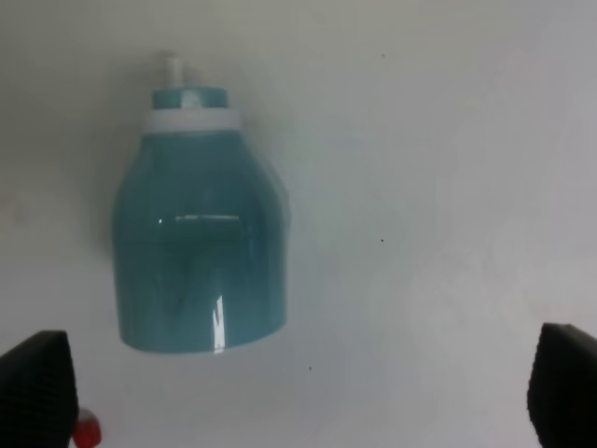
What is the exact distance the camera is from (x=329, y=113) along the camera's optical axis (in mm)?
268

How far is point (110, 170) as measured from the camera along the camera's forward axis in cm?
26.9

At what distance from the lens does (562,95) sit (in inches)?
10.61

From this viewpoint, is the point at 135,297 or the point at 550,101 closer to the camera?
the point at 135,297

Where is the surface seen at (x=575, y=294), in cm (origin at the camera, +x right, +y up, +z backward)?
(13.8, -3.3, -28.0)

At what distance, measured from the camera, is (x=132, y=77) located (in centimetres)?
26.4

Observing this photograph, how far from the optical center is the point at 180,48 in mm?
264

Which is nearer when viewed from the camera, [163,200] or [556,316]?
[163,200]

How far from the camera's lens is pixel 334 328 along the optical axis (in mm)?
280

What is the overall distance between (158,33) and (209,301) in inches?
5.52

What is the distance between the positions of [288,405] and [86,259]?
0.123 metres

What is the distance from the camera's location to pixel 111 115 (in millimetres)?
266

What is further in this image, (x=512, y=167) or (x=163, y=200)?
(x=512, y=167)

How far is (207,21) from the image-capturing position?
0.263m

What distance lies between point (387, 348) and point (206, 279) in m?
0.127

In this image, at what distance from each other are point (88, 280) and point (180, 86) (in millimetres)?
103

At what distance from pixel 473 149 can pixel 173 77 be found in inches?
5.76

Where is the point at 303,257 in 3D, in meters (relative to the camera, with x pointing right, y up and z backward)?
(0.004, -0.014, -0.276)

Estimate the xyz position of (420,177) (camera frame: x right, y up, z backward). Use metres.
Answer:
(0.060, 0.024, -0.272)

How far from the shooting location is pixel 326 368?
28.2 centimetres

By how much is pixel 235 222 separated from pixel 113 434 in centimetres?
15.7
